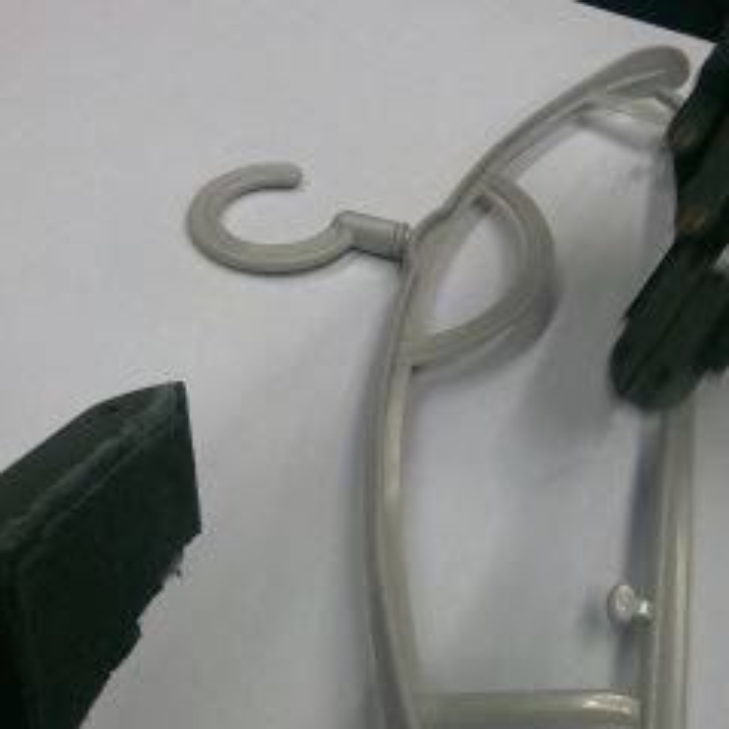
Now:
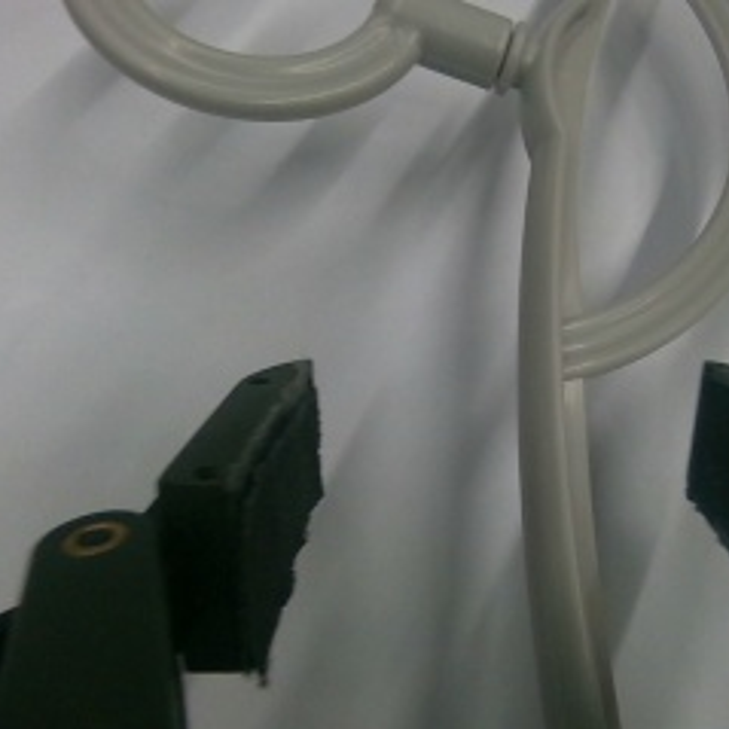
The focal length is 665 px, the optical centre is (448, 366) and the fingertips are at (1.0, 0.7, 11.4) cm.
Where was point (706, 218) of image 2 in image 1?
[501, 295]
